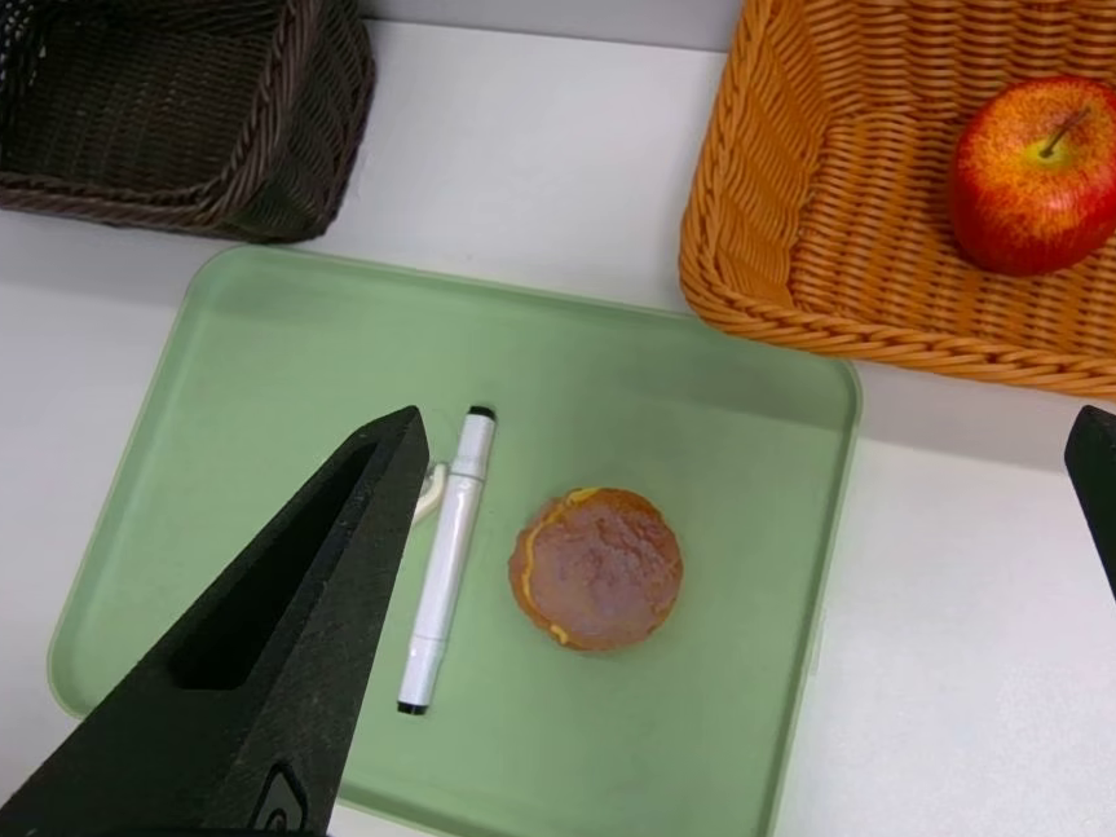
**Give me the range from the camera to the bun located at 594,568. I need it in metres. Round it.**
0.35

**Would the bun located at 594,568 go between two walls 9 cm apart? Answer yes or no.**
Yes.

